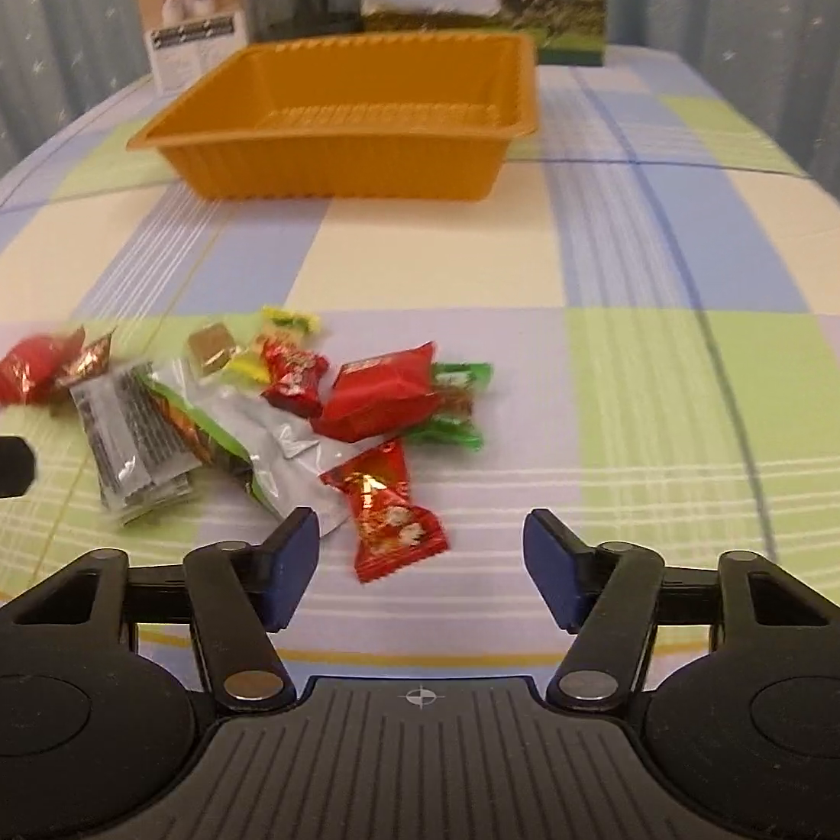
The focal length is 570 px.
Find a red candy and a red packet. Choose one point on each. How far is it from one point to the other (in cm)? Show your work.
Red candy: at (390, 512), depth ≈ 19.1 cm
Red packet: at (28, 371), depth ≈ 23.5 cm
Offset across the image ≈ 19.1 cm
Depth offset = 23.5 - 19.1 = 4.4 cm
Straight-line distance = √(offset across the image² + depth offset²) = √(19.1² + 4.4²) = 19.6 cm
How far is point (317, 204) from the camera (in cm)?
37.0
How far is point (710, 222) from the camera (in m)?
0.33
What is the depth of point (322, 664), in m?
0.17
